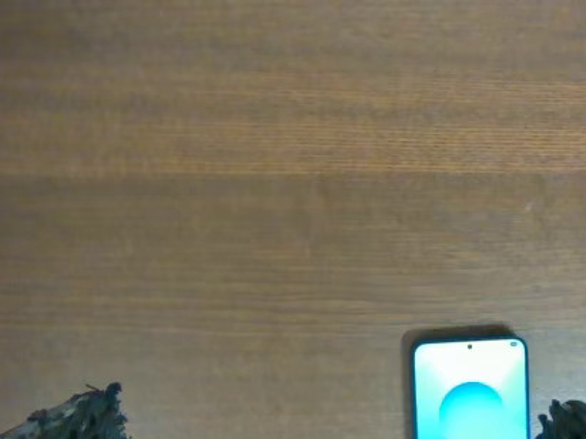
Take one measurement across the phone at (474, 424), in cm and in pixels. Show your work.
Real size ≈ 7.5 cm
Edges: (413, 426), (528, 424)
Size in the image = √((528 − 413)² + (426 − 424)²) = 115 px
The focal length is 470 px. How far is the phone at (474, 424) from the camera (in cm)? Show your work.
Depth = focal length × real size / size in the image = 470 × 7.5 / 115 = 30.7 cm
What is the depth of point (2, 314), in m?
0.289
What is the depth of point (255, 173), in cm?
29.6
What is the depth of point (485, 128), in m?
0.303
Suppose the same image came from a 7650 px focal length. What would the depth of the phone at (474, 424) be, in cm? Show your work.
Depth = focal length × real size / size in the image = 7650 × 7.5 / 115 = 498.9 cm
